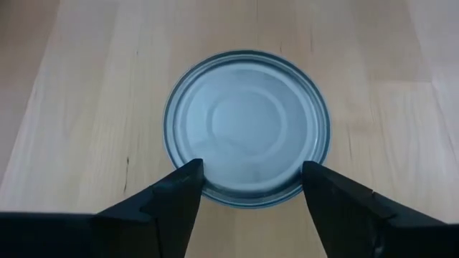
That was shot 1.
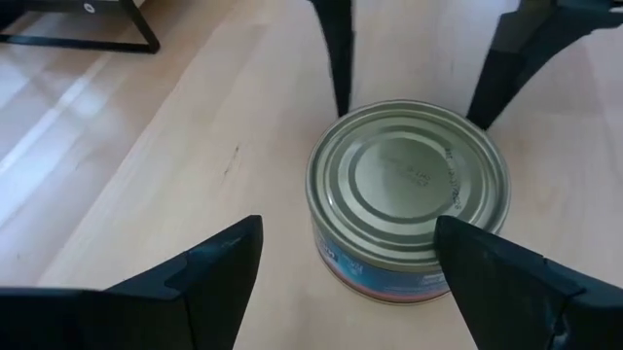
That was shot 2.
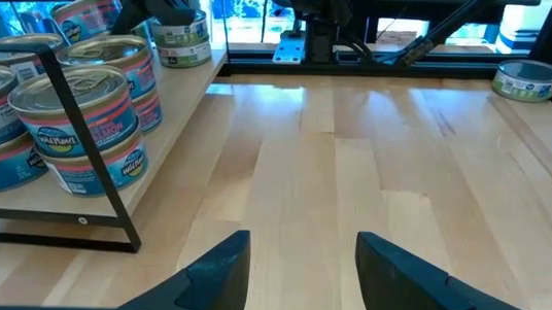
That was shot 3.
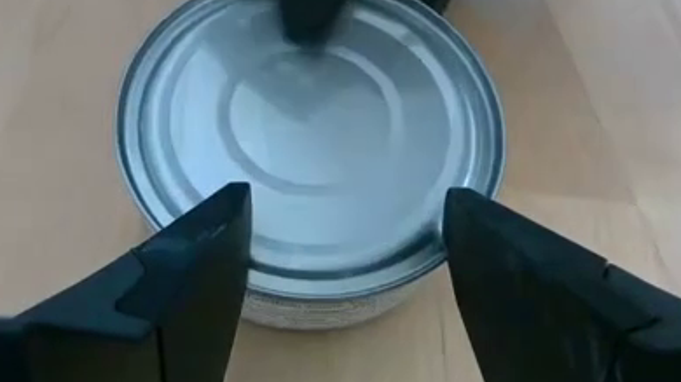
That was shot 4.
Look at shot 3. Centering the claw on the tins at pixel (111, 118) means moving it 5.4 inches to the left and 0.7 inches up.
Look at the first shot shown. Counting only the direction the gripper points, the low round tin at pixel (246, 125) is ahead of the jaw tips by 0.5 inches.
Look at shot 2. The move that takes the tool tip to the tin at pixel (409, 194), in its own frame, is 1.0 inches to the right, 0.4 inches up and 0.4 inches forward.
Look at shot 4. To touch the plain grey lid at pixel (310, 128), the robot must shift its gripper 0.2 inches to the left, 0.4 inches up and 0.7 inches forward.
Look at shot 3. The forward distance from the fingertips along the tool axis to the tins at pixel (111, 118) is 6.5 inches.
